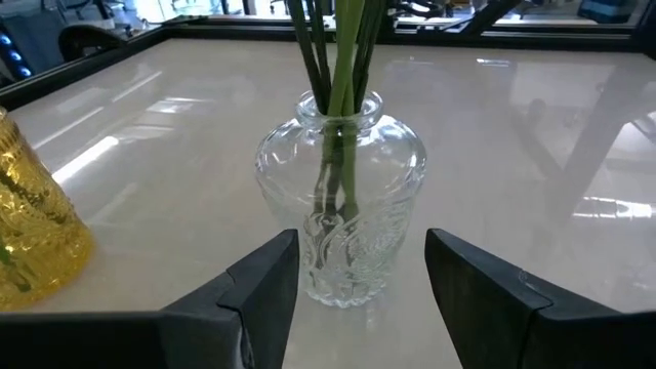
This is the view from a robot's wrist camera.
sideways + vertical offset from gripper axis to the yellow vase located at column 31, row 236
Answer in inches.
It's 6.3 inches left and 0.9 inches down in the gripper's frame.
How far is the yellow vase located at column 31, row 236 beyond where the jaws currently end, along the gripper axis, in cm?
Roughly 4.9 centimetres.
